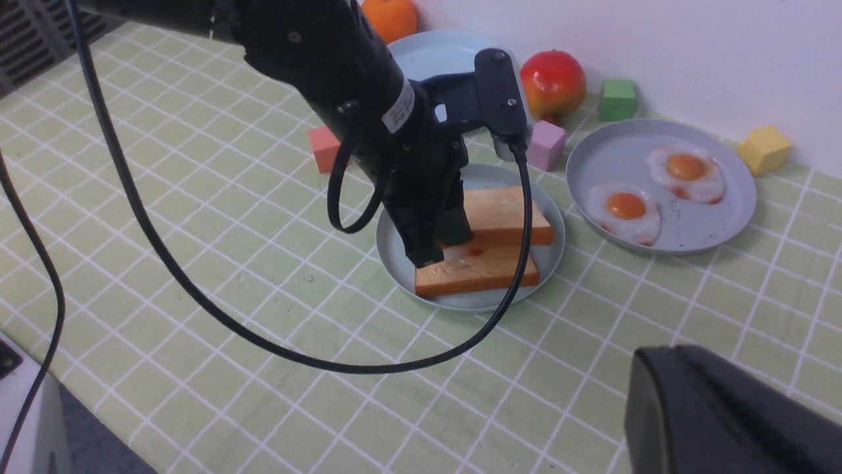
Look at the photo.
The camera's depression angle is 51°.
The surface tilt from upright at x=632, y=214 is 82°.
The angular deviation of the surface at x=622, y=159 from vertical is 89°.
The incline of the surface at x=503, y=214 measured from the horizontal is 0°.
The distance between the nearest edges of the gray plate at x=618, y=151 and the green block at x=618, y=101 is 17 millimeters.
